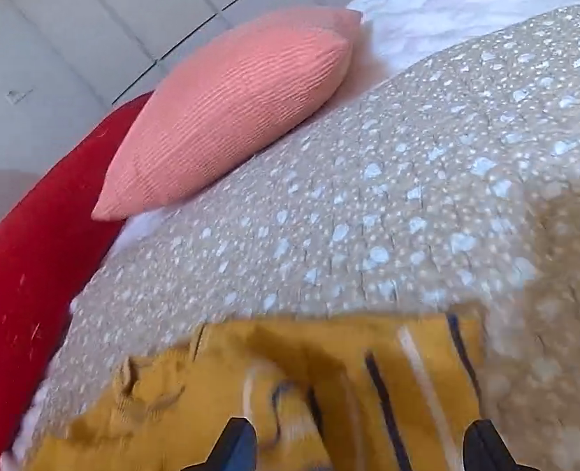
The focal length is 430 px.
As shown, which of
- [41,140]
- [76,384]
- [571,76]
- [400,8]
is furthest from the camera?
[41,140]

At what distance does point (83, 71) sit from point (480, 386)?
255.3 centimetres

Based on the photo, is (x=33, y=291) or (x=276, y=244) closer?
(x=276, y=244)

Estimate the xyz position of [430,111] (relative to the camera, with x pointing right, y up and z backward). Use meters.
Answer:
(0.120, 0.114, -0.360)

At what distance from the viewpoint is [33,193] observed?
785 mm

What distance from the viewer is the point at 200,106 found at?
0.501 metres

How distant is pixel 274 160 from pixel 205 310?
20.5 cm

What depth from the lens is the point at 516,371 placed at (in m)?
0.156

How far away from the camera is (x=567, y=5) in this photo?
380 mm

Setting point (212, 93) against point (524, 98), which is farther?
point (212, 93)

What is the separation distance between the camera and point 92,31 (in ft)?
6.424

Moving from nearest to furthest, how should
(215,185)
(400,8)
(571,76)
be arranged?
(571,76)
(215,185)
(400,8)

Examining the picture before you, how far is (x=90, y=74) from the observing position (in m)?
2.139

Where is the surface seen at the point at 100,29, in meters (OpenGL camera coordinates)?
(-1.033, 1.126, -1.950)

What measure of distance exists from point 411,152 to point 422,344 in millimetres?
195

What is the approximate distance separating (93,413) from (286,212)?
10.14 inches

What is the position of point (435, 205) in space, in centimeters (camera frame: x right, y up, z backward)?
(9.3, 2.1, -26.9)

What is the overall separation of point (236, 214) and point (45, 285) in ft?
1.343

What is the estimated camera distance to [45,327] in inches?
23.85

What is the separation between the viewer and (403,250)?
25.9 cm

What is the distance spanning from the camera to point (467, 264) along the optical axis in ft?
0.712

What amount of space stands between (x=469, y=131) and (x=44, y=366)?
0.668 meters

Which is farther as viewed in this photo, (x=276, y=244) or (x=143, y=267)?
(x=143, y=267)
